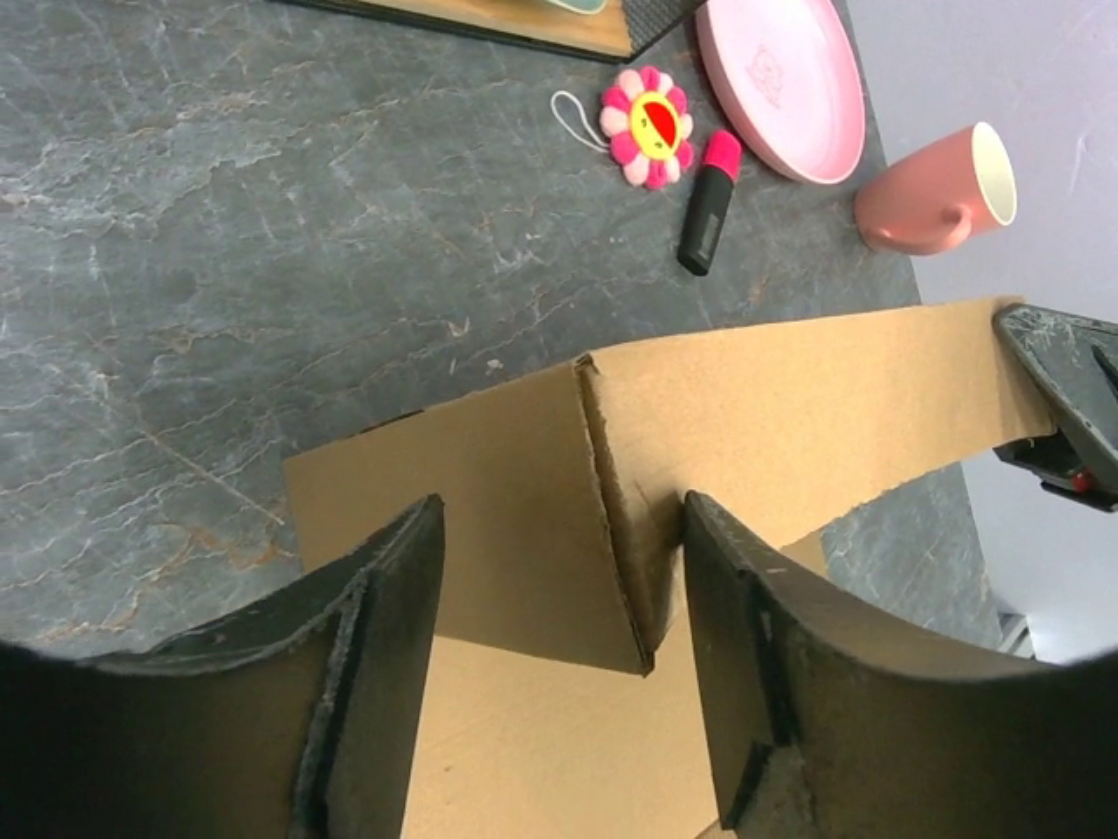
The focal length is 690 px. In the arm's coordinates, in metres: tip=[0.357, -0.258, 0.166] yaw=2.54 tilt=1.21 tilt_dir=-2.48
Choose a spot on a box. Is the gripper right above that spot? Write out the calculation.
Box: at (561, 467)
Going straight down, the gripper lands at: (561, 507)
Error right in the image ≈ -0.004 m
Error up in the image ≈ 0.008 m
Image right, in the arm's axes = (cos(yaw), sin(yaw)) = (cos(2.54), sin(2.54)) = (-0.824, 0.566)
Image up, in the arm's axes = (-sin(yaw), cos(yaw)) = (-0.566, -0.824)
Move = error right · image right + error up · image up = -0.004 · (-0.824, 0.566) + 0.008 · (-0.566, -0.824) = (-0.001, -0.009) m
Target = tip + move = (0.357, -0.258) + (-0.001, -0.009) = (0.356, -0.267) m
Length of the move = √((-0.001)² + (-0.009)²) = 0.009 m
Lined up (within 0.02 m)? 0.009 < 0.02, so yes
